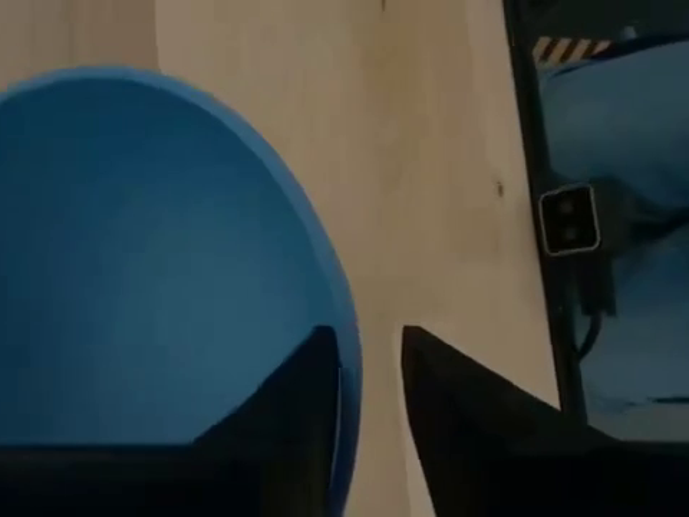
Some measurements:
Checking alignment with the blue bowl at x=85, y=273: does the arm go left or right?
Left.
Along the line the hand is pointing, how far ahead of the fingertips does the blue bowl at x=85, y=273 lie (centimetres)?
4.9 centimeters.
